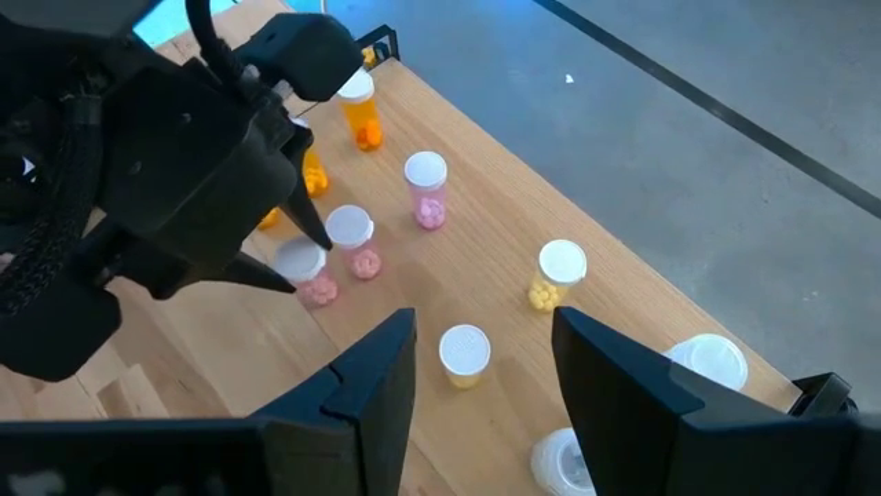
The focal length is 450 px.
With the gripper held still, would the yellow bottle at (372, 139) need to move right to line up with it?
yes
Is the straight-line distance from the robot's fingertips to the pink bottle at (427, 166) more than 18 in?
no
